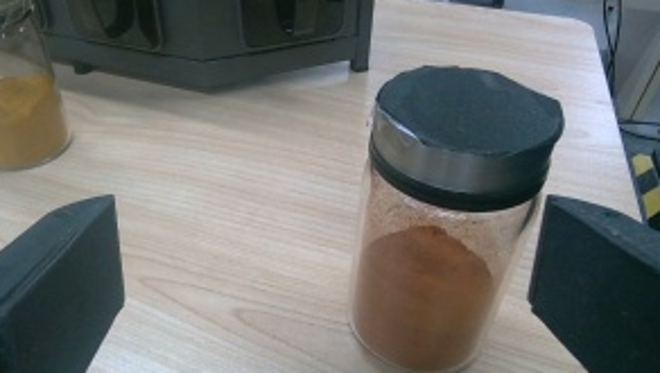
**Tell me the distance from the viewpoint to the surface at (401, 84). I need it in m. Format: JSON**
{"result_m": 0.181}

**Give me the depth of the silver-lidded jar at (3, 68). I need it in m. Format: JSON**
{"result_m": 0.286}

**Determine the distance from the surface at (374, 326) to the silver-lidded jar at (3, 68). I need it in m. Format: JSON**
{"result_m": 0.268}

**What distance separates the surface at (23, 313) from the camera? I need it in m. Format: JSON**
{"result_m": 0.060}

